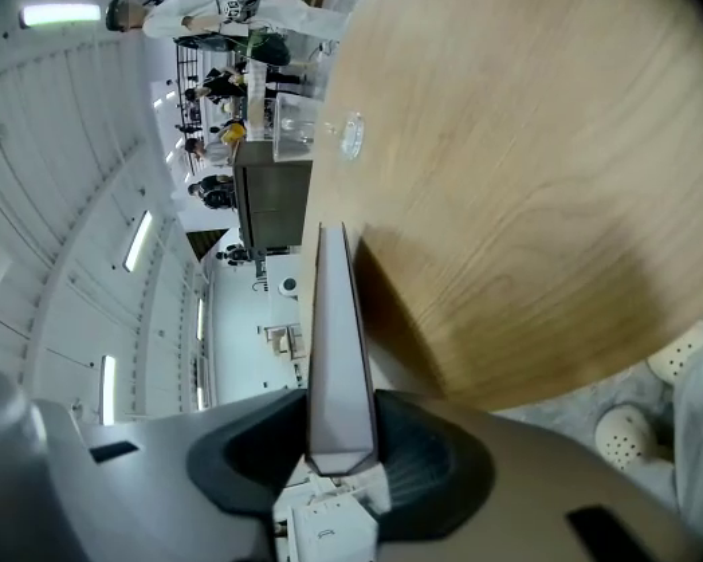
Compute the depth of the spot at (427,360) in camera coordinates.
It's about 17 centimetres away.
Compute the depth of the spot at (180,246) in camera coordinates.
It's about 367 centimetres away.
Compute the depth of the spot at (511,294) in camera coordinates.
It's about 10 centimetres away.
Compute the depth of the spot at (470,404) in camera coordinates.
It's about 12 centimetres away.
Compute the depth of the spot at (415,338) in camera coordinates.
It's about 18 centimetres away.
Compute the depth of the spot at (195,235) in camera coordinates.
It's about 413 centimetres away.
